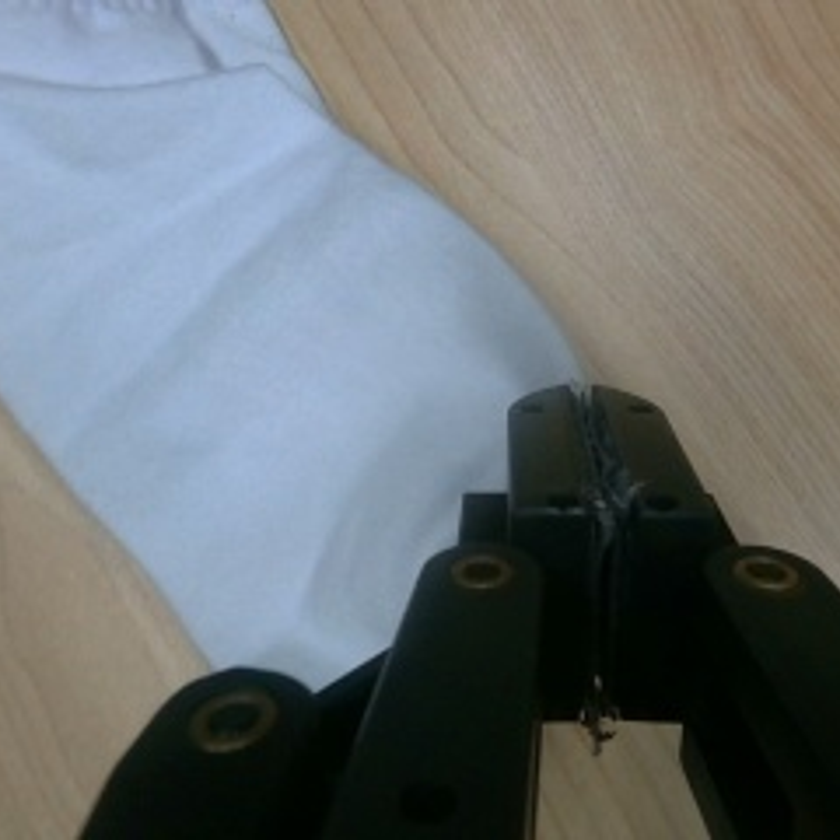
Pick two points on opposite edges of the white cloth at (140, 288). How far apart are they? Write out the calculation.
Actual size ~ 9.2 cm
Endpoints: (15, 415), (318, 110)
Apparent size = sqrt((318 - 15)**2 + (415 - 110)**2) = 430 px
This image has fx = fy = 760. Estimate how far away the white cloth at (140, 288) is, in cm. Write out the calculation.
Distance = focal length * actual size / apparent size = 760 * 9.2 / 430 = 16.3 cm
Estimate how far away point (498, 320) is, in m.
0.162
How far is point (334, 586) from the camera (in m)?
0.146
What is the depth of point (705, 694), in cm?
7.5
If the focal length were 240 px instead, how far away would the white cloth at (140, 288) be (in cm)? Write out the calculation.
Distance = focal length * actual size / apparent size = 240 * 9.2 / 430 = 5.1 cm
